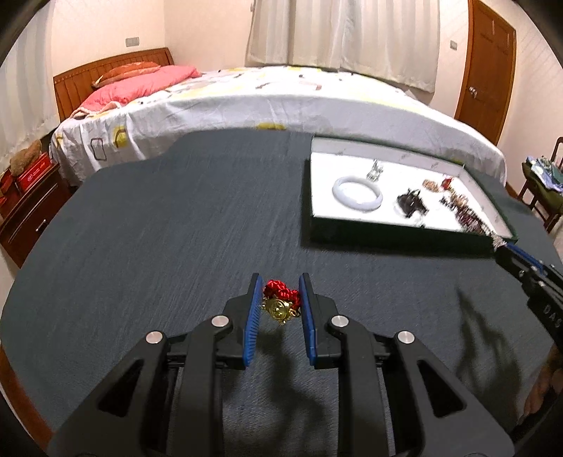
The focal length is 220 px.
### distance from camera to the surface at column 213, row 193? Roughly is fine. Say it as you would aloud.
Twenty-seven centimetres

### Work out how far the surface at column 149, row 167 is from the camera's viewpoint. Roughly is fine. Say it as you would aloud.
Thirty-three centimetres

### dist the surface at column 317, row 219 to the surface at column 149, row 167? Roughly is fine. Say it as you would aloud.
Thirty-two centimetres

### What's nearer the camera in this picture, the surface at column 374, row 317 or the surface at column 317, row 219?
The surface at column 374, row 317

